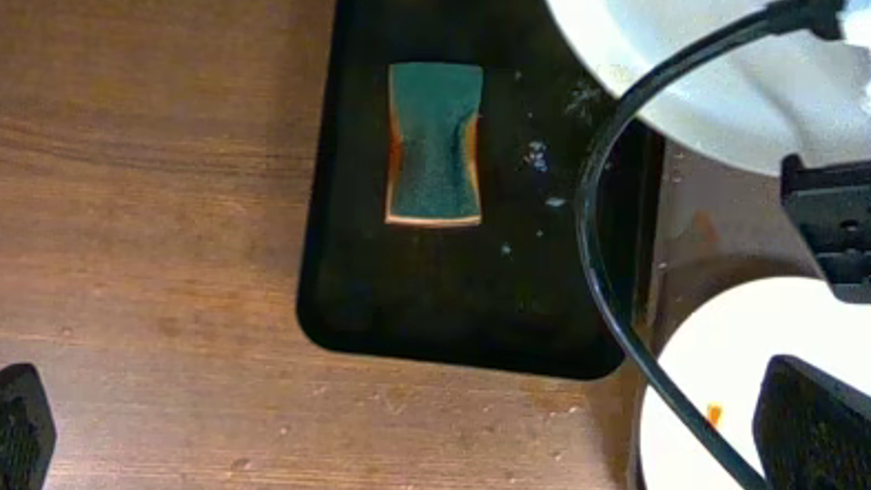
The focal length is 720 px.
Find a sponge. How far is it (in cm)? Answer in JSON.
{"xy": [435, 89], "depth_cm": 42.4}
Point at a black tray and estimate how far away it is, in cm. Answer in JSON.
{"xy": [468, 295], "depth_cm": 43.8}
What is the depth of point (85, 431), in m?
0.425
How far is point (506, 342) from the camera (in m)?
0.436
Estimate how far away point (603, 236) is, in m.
0.442
